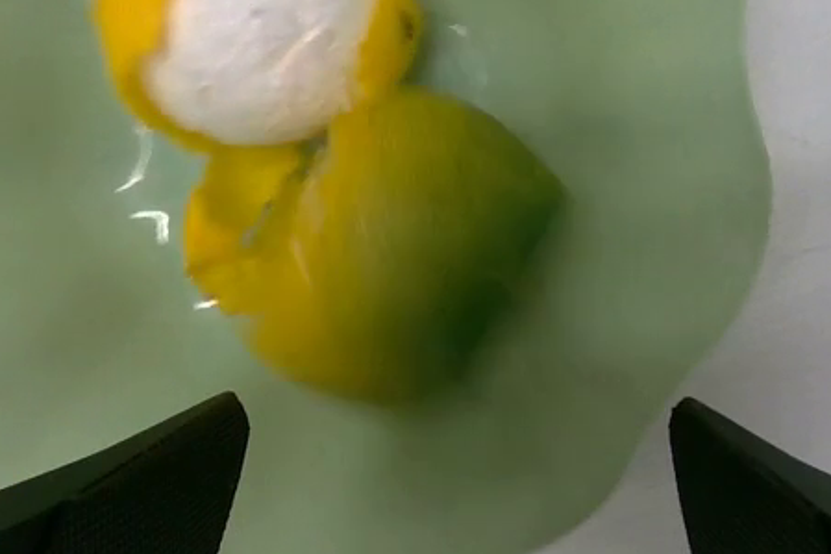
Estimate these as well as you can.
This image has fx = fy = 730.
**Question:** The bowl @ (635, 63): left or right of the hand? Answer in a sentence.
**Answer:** I'd say right.

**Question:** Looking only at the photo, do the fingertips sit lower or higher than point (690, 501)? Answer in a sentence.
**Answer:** In the photo, the fingertips appear higher than point (690, 501).

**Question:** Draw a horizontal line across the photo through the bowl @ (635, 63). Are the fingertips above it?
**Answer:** No.

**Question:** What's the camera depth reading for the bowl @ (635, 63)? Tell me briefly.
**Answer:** About 15.4 centimetres.

